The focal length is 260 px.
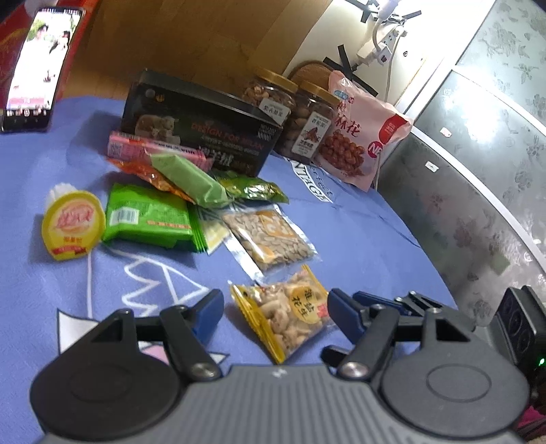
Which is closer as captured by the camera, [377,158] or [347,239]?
[347,239]

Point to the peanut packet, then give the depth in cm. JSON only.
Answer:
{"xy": [288, 311], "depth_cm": 17.8}

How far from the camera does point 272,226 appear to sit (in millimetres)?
265

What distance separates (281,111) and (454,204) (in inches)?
20.32

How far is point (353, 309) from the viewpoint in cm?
11.4

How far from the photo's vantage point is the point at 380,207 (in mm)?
583

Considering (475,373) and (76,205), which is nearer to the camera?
(475,373)

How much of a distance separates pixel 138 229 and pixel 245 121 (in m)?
0.195

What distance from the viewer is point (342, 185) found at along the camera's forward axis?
0.544m

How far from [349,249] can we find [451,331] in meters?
0.270

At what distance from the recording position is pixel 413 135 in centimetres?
66.0

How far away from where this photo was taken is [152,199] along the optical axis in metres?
0.186

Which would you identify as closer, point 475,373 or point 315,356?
point 475,373

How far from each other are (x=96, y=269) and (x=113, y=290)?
19 millimetres

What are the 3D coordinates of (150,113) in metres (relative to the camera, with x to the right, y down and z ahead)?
(-0.140, -0.133, 0.230)

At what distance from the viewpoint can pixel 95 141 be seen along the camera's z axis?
0.718 ft

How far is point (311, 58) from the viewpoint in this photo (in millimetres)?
465

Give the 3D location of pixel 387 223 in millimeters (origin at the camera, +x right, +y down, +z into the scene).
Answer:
(242, -25, 531)
